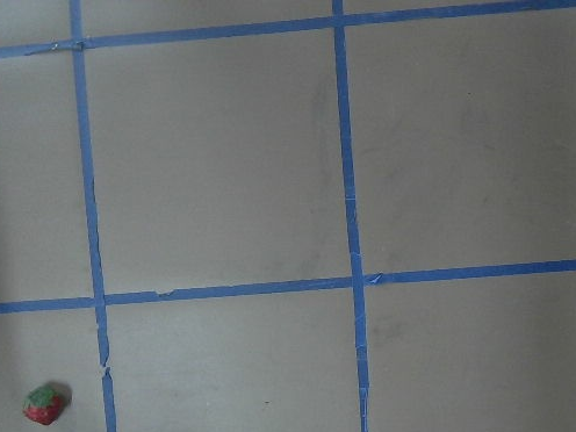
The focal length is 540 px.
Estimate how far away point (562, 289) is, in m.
0.501
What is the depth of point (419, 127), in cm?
49.7
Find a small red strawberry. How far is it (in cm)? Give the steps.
Position in the image: (43, 403)
Edge pixels: (30, 393), (55, 418)
Span in the image = √((55 - 30)² + (418 - 393)²) = 35 px
True span ≈ 3.3 cm
Depth = focal length · true span / span in the image = 540 · 3.3 / 35 = 50.9 cm
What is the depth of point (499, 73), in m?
0.493
